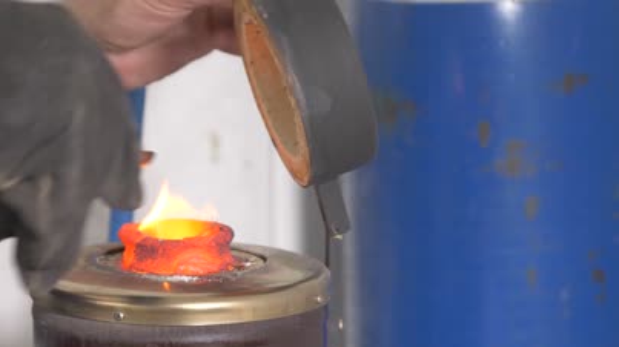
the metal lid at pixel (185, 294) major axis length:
0.24 metres.
